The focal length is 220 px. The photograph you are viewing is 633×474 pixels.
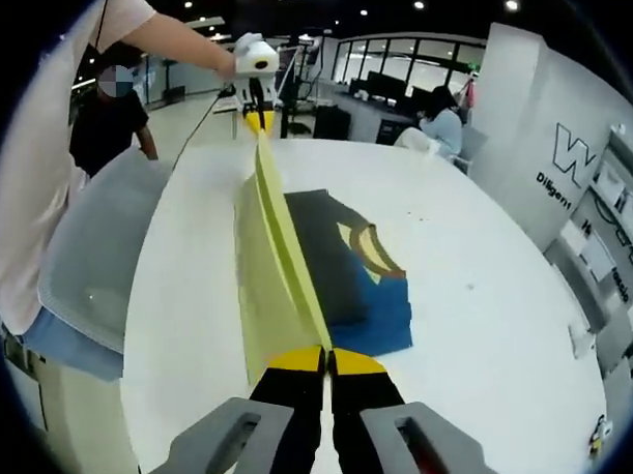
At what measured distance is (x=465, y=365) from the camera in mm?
233

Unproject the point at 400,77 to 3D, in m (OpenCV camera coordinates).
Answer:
(1.743, -3.454, 3.526)

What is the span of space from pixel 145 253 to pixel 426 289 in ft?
1.643

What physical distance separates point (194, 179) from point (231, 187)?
123 millimetres

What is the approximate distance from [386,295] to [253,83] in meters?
0.435

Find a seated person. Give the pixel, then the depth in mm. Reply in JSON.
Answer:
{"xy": [440, 118], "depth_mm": 1582}

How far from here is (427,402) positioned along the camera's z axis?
19.7cm

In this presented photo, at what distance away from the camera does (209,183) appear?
18.97 inches

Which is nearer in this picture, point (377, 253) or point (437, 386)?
point (437, 386)

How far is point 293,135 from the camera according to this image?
9.664ft

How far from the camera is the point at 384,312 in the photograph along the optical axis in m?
0.286

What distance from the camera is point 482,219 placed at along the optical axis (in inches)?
22.24

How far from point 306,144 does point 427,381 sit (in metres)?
0.755

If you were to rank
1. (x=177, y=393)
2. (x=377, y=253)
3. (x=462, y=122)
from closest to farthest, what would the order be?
1. (x=177, y=393)
2. (x=377, y=253)
3. (x=462, y=122)

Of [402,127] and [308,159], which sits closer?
[308,159]

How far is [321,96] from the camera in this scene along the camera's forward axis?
4.699m

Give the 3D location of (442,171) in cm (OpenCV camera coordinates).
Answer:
(53.8, -28.9, 80.3)

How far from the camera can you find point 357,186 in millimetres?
549
